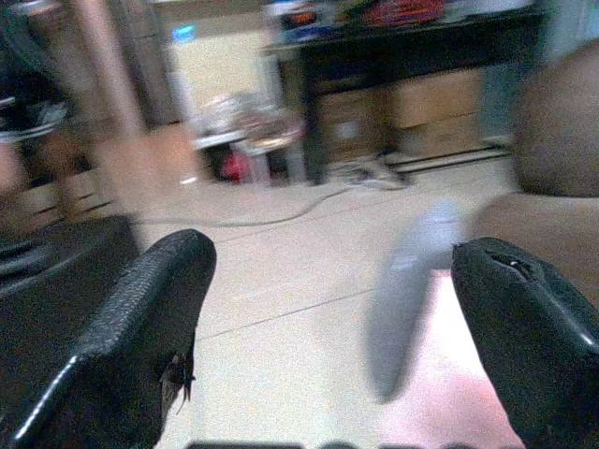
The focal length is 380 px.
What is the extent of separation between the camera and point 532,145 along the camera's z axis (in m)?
0.762

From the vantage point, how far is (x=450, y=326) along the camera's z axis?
1.818 feet

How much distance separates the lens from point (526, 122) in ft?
2.526

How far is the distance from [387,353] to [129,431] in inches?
30.32

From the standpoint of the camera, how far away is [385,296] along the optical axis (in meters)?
0.762

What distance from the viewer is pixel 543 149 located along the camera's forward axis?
751mm

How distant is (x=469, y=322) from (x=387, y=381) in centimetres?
77.3

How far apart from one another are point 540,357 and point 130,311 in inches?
2.79

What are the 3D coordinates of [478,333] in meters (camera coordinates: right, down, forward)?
(0.041, 0.026, 0.088)

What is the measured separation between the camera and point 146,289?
67 millimetres

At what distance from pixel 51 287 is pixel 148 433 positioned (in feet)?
3.384

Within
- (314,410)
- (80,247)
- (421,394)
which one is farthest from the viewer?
(80,247)

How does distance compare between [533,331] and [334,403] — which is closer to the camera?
[533,331]

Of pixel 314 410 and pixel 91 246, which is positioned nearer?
pixel 314 410

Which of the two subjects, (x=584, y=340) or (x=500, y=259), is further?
(x=500, y=259)

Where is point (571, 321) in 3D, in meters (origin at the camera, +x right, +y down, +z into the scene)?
(0.044, 0.016, 0.062)

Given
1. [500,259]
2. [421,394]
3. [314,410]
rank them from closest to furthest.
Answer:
[500,259]
[421,394]
[314,410]

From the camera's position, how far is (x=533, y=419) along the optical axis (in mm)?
69

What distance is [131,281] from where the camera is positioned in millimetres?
68

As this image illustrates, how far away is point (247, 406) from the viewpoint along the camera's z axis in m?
0.859

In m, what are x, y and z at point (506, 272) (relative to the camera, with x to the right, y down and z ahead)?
(0.041, 0.010, 0.077)

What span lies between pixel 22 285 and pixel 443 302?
0.905m

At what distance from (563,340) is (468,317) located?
0.031 meters
